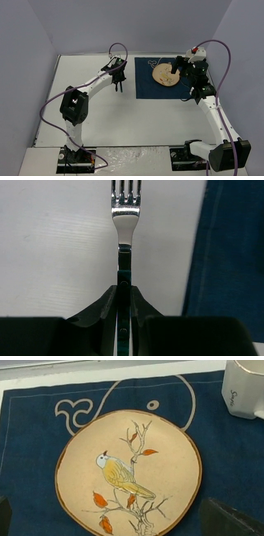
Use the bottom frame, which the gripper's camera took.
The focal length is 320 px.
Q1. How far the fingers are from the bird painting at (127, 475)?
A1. 30.1 cm

